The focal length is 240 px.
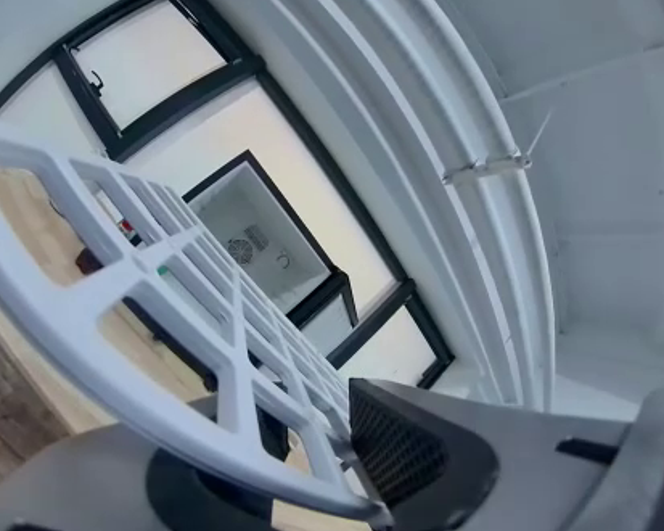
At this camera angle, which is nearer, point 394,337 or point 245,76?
point 245,76

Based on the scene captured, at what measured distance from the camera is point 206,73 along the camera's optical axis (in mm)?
987

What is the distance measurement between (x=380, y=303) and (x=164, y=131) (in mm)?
1618

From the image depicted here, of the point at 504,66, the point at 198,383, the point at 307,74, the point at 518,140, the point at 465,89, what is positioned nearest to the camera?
the point at 198,383

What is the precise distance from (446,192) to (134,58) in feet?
6.06

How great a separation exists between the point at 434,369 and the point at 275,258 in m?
1.76

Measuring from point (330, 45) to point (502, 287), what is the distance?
1597mm

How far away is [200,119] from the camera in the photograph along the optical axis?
3.422 ft

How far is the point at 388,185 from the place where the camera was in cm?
116.5

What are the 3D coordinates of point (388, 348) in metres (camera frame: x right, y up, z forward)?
(0.400, -0.586, 1.664)

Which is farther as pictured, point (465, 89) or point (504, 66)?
point (504, 66)

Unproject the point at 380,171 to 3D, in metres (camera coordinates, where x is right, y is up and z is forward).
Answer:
(0.241, 0.460, 1.137)

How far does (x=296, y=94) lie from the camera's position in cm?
110.1

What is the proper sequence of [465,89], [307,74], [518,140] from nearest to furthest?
[465,89] < [307,74] < [518,140]

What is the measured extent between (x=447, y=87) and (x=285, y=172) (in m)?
0.89

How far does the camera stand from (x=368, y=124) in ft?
3.58

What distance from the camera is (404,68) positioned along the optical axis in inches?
31.47

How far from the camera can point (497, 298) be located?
1428 mm

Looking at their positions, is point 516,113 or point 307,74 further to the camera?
point 516,113

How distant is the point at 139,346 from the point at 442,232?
4.826 ft

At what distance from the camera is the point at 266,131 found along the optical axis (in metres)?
1.19

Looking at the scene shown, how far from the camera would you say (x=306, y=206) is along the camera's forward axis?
52.36 inches

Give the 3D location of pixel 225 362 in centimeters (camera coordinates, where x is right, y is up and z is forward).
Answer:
(-3.3, -3.1, 6.9)
